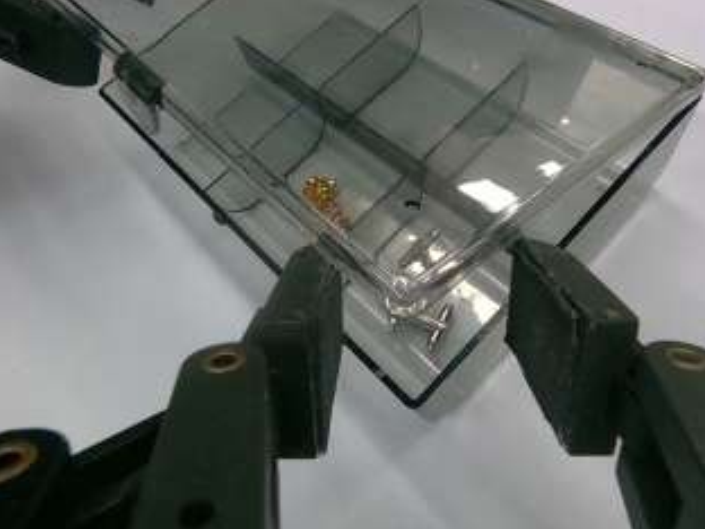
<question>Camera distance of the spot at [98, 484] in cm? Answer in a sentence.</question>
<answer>The depth is 6.4cm.</answer>
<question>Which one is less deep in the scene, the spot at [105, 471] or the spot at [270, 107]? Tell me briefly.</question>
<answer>The spot at [105, 471], I think.</answer>
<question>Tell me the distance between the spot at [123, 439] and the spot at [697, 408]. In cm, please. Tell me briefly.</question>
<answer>~7.3cm</answer>
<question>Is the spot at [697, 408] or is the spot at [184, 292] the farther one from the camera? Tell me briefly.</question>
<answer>The spot at [184, 292], I'd say.</answer>
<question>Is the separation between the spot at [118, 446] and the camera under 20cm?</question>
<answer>Yes</answer>
